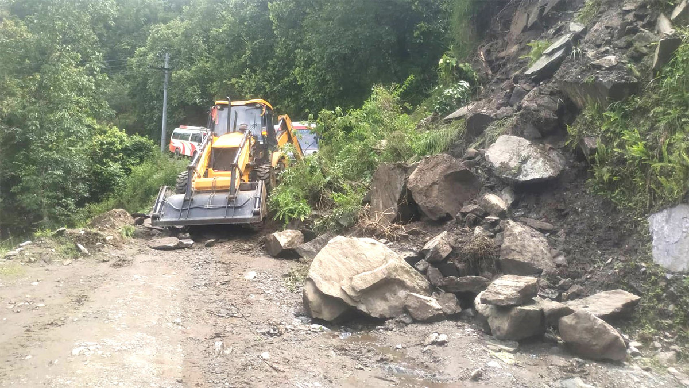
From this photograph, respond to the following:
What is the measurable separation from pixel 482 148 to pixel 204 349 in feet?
16.8

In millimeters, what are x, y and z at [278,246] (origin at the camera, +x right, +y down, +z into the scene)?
(-992, 797, 8688)

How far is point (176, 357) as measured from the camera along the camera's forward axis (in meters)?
4.98

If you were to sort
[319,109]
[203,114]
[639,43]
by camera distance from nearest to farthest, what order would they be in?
1. [639,43]
2. [319,109]
3. [203,114]

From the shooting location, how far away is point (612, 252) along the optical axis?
6008 millimetres

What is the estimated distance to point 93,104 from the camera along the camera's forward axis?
64.3 feet

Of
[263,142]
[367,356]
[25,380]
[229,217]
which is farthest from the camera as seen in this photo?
[263,142]

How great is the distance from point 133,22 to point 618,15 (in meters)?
40.2

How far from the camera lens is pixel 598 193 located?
21.7 feet

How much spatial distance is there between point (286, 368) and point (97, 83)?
17654 millimetres

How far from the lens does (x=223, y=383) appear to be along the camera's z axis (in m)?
4.55

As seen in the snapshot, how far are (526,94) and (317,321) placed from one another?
4795 millimetres

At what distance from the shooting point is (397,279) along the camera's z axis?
6.09 m

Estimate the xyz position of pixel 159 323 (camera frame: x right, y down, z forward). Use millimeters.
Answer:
(-1864, 1306, 5793)

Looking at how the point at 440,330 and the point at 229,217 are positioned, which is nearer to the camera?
the point at 440,330

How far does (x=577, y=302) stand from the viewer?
5.38 metres

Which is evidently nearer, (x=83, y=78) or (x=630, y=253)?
(x=630, y=253)

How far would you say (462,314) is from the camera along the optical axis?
19.8ft

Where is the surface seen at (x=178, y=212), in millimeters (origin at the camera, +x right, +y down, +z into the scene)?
(-2802, 321, 9734)

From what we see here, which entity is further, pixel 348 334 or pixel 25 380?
pixel 348 334

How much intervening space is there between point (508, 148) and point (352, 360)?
12.5 feet

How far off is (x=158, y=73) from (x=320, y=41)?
18.8 metres

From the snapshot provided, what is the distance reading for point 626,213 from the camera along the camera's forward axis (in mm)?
6160
